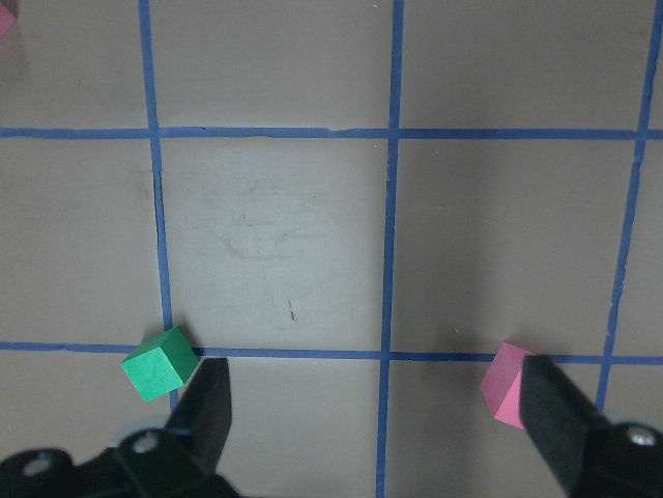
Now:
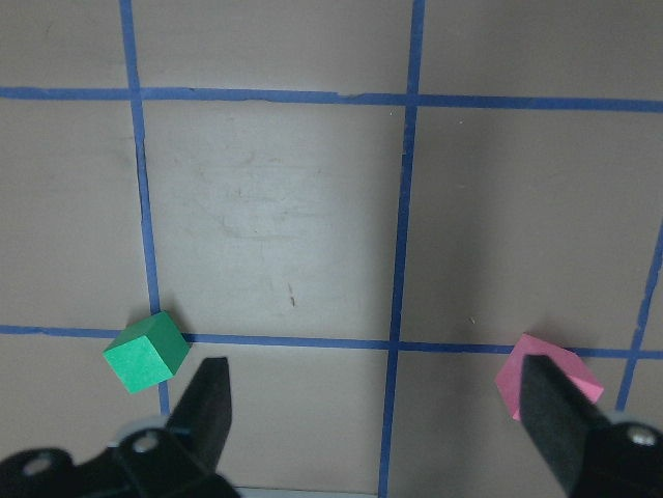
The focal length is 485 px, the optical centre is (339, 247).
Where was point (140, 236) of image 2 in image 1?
[155, 257]
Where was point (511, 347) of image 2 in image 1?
[492, 355]
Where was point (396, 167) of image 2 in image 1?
[382, 192]
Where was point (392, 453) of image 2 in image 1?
[387, 460]
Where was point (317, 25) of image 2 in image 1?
[310, 72]
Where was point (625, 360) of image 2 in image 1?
[599, 365]
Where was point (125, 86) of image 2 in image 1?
[146, 126]
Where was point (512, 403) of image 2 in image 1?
[494, 408]
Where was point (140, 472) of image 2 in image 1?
on the gripper
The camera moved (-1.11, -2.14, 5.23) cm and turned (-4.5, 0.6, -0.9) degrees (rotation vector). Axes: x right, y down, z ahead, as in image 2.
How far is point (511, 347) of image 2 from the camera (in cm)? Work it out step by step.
Match in image 1: (492, 355)
Lens distortion: small
Corrected for the turn = (492, 355) rotated by (4.5, -0.6, 0.9) degrees = (483, 318)
Shift in y = 318 - 347 = -29 px
Pixels from centre = 318 - 247 = 71 px
Depth = (focal length · move down - pixels from centre · move ahead) / shift = (485 · (-2.14) - 71 · 5.23) / (-29) = (-1037.9 - 371.33) / (-29) = -1409.23 / (-29) = 48.6 cm
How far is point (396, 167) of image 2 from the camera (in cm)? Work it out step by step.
Match in image 1: (382, 192)
Lens distortion: small
Corrected for the turn = (382, 192) rotated by (4.5, -0.6, 0.9) degrees = (379, 154)
Shift in x = 379 - 396 = -17 px
Pixels from centre = 379 - 339 = 40 px
Depth = (focal length · move right - pixels from centre · move ahead) / shift = (485 · (-1.11) - 40 · 5.23) / (-17) = (-538.35 - 209.2) / (-17) = -747.55 / (-17) = 44.0 cm
